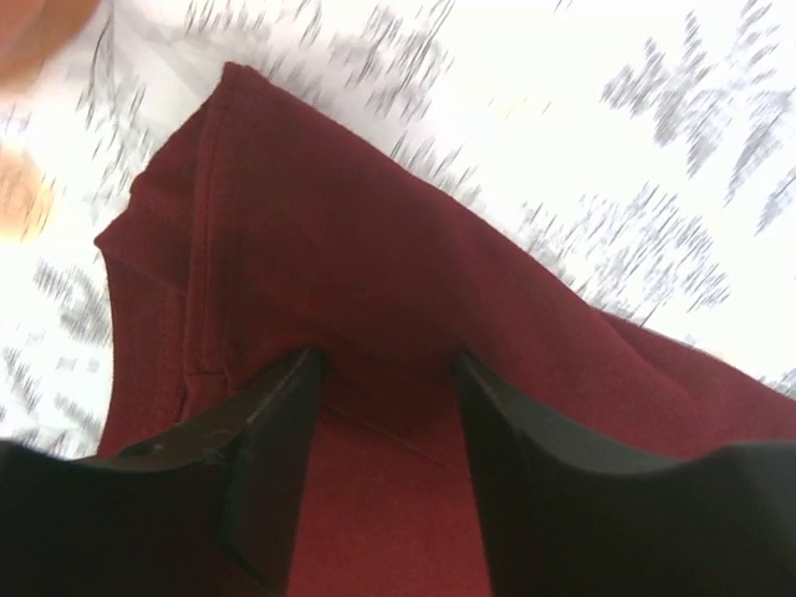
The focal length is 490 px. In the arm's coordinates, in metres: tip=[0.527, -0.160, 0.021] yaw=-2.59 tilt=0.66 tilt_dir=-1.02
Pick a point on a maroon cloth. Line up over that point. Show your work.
Maroon cloth: at (271, 236)
Where the gripper would land: (383, 362)
Gap right in the image: about -0.032 m
Gap up in the image: about 0.038 m
Image right, in the arm's axes = (cos(yaw), sin(yaw)) = (cos(-2.59), sin(-2.59)) = (-0.852, -0.524)
Image up, in the arm's axes = (-sin(yaw), cos(yaw)) = (0.524, -0.852)
Move = gap right * image right + gap up * image up = -0.032 * (-0.852, -0.524) + 0.038 * (0.524, -0.852) = (0.047, -0.016) m
Target = tip + move = (0.527, -0.160) + (0.047, -0.016) = (0.574, -0.176) m
Distance to move = sqrt(0.047^2 + (-0.016)^2) = 0.050 m
Lined up already (within 0.02 m)? 0.050 >= 0.02, so no
